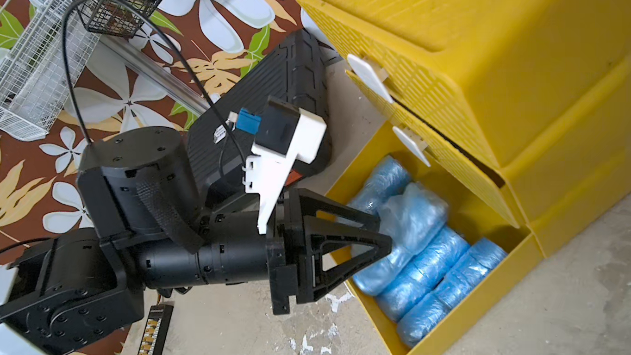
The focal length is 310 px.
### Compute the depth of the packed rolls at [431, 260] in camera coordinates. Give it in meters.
0.283 meters

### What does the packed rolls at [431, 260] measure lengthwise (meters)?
0.093 meters

